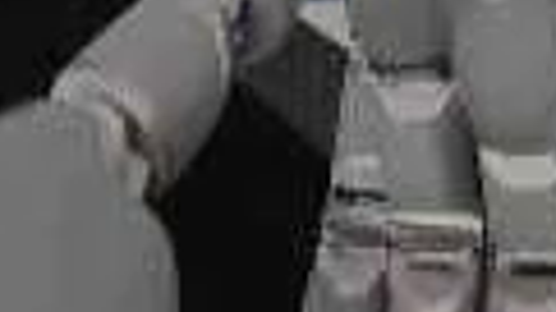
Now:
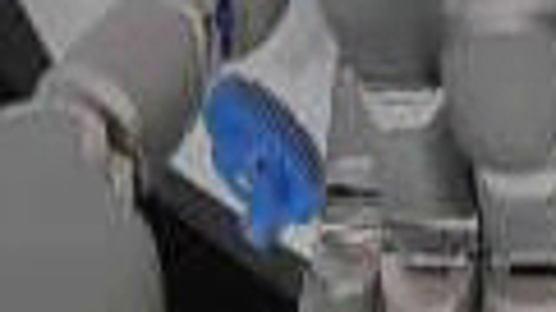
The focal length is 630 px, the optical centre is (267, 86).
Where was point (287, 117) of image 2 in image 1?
out of view
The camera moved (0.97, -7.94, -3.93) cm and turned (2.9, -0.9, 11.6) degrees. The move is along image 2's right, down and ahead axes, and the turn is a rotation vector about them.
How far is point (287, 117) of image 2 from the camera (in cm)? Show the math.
In image 1: out of view, so can't triangulate
Depth ≈ 22.7 cm
